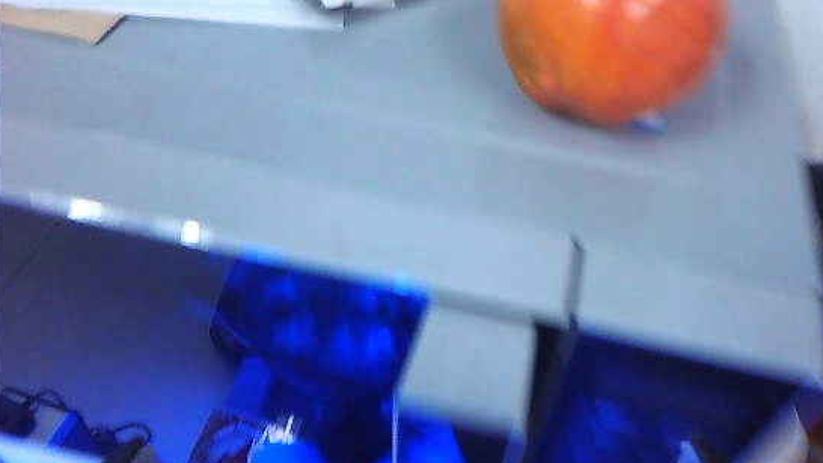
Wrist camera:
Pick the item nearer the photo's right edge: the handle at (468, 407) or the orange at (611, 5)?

The orange

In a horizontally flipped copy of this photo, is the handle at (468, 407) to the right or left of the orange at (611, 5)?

Right

